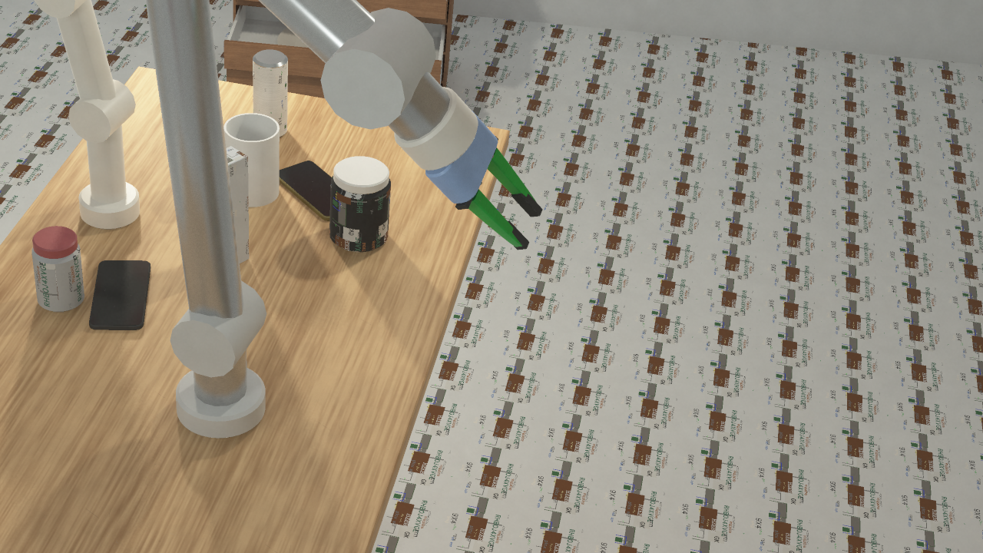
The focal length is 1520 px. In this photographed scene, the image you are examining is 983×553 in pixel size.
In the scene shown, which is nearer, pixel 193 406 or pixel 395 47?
pixel 395 47

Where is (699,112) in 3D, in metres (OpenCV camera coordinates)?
(0.600, -0.473, 4.401)

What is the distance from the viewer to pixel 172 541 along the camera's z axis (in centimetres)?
170.6

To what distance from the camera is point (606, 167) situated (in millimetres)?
4124

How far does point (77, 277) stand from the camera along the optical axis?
1.987 metres

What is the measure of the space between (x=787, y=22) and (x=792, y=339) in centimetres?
148.8

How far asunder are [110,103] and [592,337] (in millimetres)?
1696

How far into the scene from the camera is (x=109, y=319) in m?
1.991

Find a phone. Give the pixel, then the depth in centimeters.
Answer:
[309, 186], 227.6 centimeters

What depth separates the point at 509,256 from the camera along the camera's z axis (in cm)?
376.0

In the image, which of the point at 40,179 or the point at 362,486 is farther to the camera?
the point at 40,179

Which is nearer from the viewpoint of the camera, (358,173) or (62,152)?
(358,173)

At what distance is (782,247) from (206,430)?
234.2 centimetres

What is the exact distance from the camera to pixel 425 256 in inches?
85.61

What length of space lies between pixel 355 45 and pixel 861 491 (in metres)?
2.132

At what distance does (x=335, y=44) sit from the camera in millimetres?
1413

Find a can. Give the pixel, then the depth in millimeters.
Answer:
[271, 86], 2323 millimeters

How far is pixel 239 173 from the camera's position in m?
2.034

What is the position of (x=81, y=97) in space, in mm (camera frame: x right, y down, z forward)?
(-552, -241, 2056)
